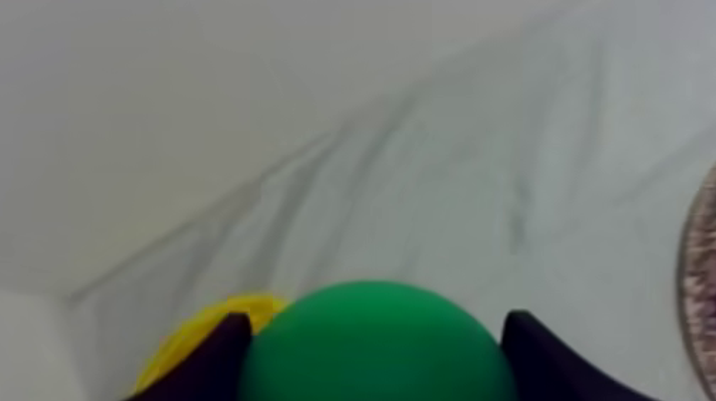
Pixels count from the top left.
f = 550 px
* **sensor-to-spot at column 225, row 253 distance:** 0.578 meters
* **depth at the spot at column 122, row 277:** 0.614 meters
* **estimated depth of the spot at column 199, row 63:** 0.438 meters
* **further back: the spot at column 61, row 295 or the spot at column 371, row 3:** the spot at column 61, row 295
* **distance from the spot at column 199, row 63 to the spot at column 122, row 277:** 0.310 meters
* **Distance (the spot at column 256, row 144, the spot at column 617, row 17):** 0.406 meters
